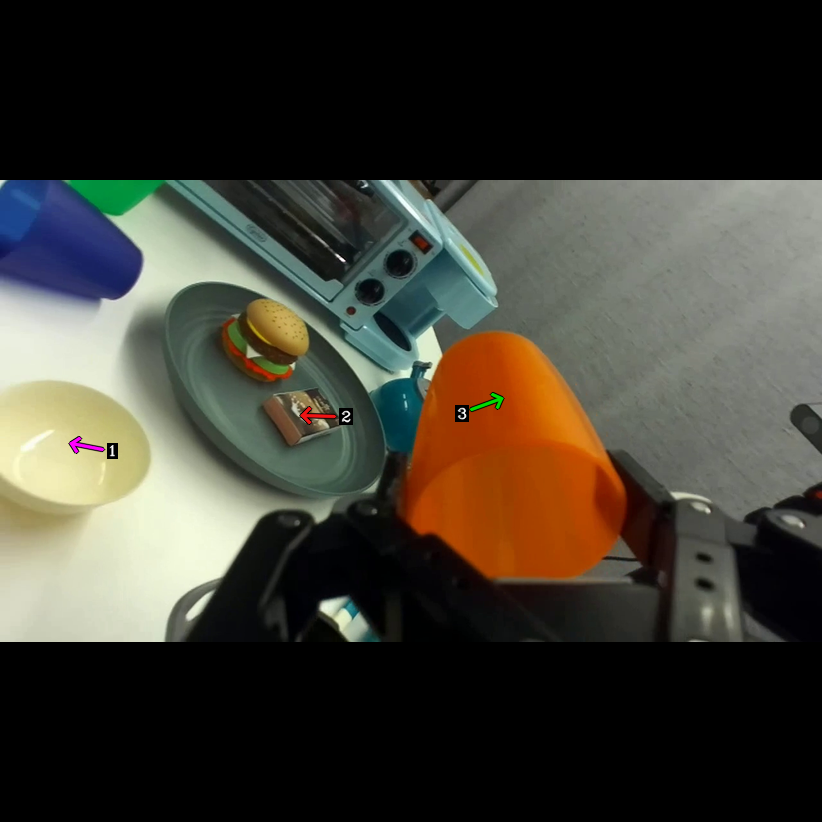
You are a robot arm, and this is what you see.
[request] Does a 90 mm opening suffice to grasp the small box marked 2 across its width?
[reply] yes
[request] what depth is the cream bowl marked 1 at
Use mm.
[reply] 272
